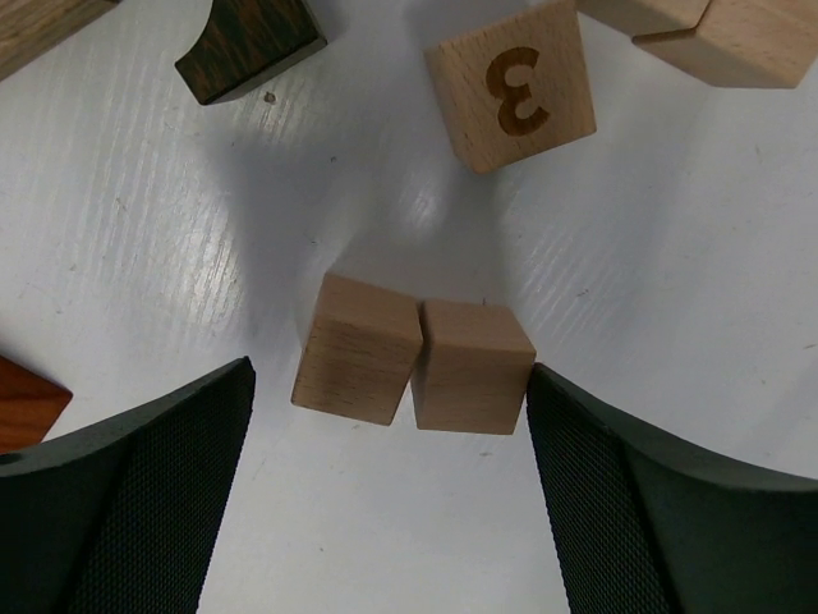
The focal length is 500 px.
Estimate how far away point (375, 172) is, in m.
0.142
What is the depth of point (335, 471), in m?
0.188
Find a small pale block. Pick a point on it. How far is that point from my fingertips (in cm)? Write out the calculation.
Where the fingertips would meet: at (387, 369), depth: about 14.9 cm
Small pale block: at (509, 79), depth: about 10.8 cm
Ahead = object depth - fingertip depth = 10.8 - 14.9 = -4.1 cm
Right of the fingertips: about 2.8 cm
Down from the fingertips: about -6.7 cm
Total distance = sqrt(ahead^2 + right^2 + down^2) = sqrt((-4.1)^2 + 2.8^2 + (-6.7)^2) = 8.3 cm
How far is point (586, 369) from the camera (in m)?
0.177
